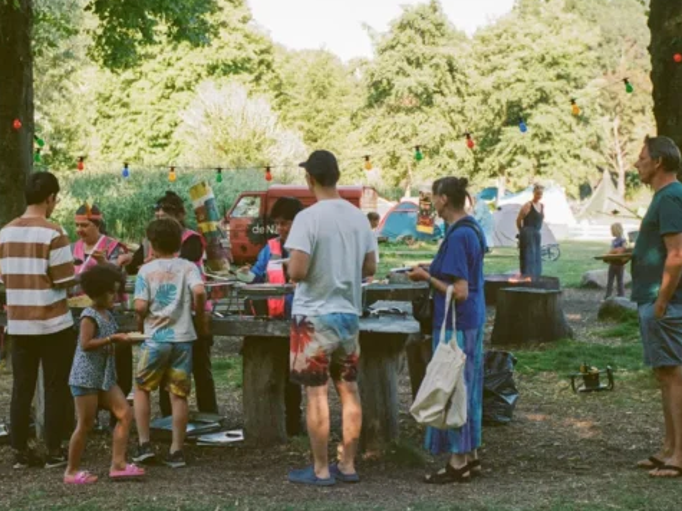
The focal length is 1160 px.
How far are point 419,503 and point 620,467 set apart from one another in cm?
165

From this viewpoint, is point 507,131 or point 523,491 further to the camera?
point 507,131

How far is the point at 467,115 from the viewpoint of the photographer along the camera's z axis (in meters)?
57.5

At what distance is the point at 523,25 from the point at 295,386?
51.9m

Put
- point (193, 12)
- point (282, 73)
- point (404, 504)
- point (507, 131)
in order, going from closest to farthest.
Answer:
point (404, 504), point (193, 12), point (507, 131), point (282, 73)

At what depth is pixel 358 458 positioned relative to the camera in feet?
23.4

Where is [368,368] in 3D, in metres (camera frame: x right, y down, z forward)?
(0.17, 0.70, 7.14)

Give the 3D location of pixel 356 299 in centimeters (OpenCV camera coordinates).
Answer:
(9, 24, 635)

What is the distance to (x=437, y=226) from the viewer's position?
125 ft

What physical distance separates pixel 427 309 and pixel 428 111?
5166cm

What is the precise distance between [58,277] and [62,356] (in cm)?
50

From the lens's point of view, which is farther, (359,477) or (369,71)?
(369,71)

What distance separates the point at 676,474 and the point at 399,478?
156 centimetres

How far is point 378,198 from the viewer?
43.0m

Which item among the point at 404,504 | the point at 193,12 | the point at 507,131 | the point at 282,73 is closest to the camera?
the point at 404,504

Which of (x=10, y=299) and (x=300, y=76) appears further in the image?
(x=300, y=76)

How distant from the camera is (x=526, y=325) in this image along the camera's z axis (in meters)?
13.1

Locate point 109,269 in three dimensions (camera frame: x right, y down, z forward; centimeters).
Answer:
(-131, 8, 656)

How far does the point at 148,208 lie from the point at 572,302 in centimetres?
1557

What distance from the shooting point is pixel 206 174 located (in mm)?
38729

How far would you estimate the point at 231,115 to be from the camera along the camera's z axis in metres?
45.7

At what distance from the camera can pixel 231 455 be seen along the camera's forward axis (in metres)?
7.27

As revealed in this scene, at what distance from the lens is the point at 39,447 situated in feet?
24.5
